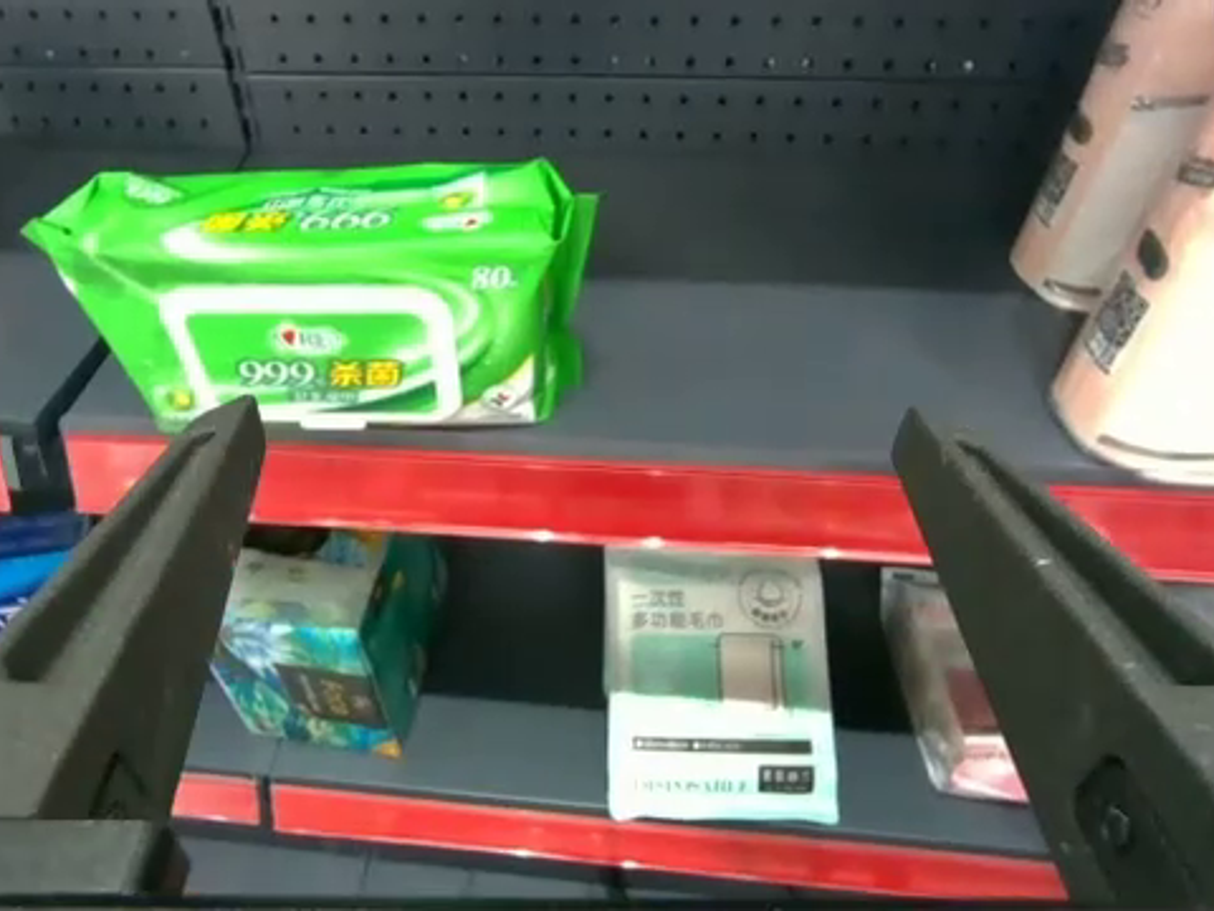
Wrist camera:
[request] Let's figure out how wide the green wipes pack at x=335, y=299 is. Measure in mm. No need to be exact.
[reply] 105
